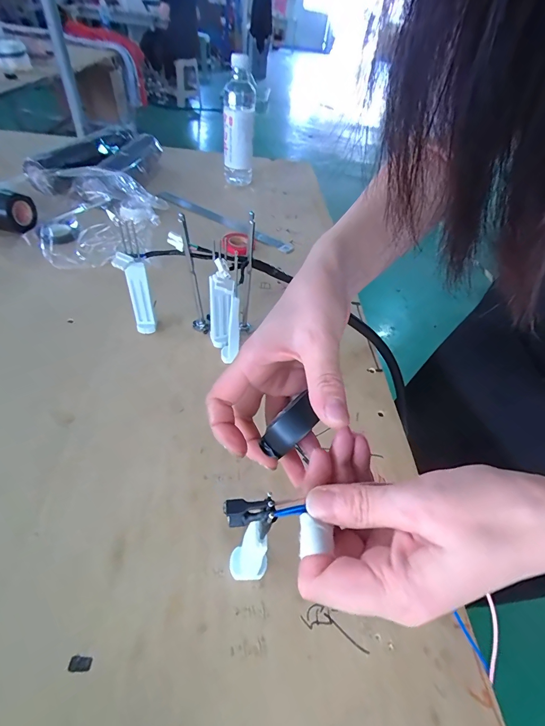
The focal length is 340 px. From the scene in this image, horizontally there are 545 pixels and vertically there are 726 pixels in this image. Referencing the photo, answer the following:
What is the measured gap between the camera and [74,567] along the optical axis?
0.263 meters

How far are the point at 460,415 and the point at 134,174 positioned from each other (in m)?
0.762

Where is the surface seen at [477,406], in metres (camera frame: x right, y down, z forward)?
(0.305, 0.065, 0.504)

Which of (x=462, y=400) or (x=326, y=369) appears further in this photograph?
(x=462, y=400)

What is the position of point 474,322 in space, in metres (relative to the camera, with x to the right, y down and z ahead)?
(0.304, -0.060, 0.511)

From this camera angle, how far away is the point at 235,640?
24.3cm

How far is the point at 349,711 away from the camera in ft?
0.733

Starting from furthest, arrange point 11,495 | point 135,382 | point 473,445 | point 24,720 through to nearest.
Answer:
point 473,445 → point 135,382 → point 11,495 → point 24,720

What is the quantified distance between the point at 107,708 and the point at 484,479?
26.6cm

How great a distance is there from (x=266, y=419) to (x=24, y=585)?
220 millimetres

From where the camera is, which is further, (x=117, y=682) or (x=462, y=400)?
(x=462, y=400)

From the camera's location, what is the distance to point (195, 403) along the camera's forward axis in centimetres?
37.3

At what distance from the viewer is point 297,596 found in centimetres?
26.4

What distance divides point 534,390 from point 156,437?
0.491 m

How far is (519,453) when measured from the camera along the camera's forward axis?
18.26 inches

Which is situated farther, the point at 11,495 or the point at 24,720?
the point at 11,495

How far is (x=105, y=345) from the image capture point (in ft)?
1.416

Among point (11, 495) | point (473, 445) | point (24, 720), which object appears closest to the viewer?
point (24, 720)

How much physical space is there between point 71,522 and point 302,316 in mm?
260

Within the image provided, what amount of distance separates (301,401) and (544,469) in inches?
16.82

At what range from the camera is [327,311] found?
0.718 feet

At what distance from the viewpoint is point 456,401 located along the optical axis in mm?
519

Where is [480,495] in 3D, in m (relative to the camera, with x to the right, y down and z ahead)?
(0.090, 0.057, 0.147)
